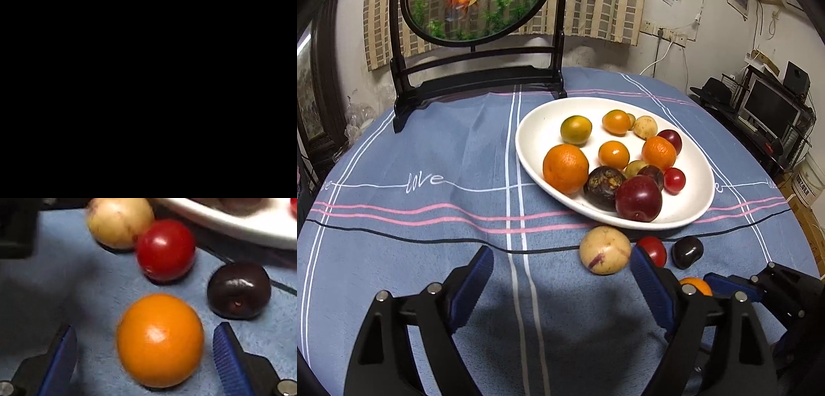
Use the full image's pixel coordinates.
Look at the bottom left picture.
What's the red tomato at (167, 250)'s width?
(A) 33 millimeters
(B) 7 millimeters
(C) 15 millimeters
A
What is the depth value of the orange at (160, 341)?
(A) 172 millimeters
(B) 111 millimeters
B
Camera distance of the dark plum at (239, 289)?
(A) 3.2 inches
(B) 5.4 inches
B
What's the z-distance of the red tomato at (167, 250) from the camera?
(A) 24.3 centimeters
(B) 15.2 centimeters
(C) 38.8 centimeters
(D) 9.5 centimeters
B
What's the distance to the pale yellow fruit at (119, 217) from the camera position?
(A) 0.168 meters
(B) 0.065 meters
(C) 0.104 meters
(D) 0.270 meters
A
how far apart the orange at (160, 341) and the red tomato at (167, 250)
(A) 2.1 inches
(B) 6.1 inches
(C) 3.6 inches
A
